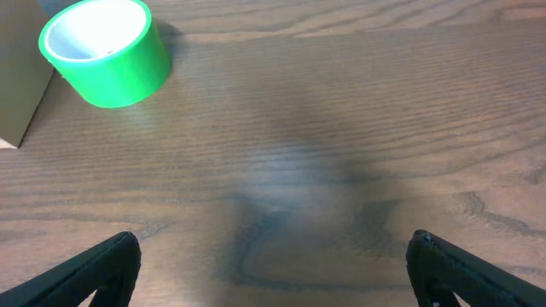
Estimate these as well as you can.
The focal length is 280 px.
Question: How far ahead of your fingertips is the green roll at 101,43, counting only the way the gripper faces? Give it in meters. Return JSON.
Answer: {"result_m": 0.215}

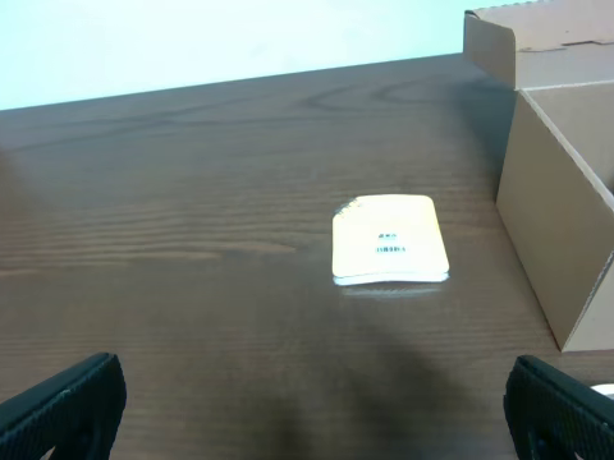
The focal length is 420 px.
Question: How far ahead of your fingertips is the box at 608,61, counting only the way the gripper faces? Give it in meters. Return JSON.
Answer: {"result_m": 0.260}

